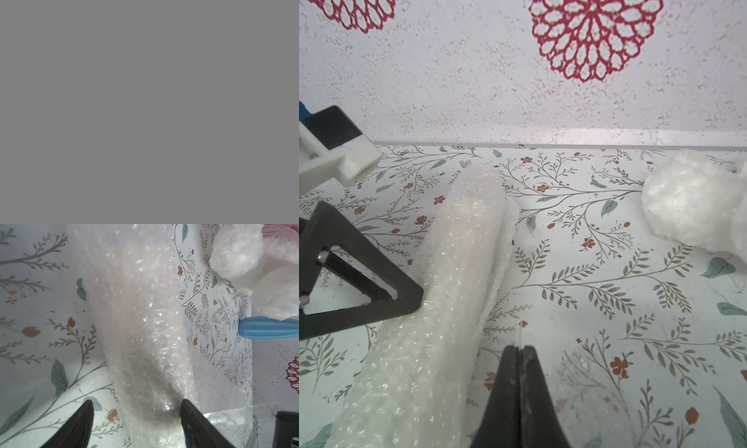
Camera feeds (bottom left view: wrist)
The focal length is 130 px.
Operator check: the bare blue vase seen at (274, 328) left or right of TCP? right
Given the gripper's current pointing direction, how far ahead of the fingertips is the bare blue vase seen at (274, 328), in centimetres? 21.4 cm
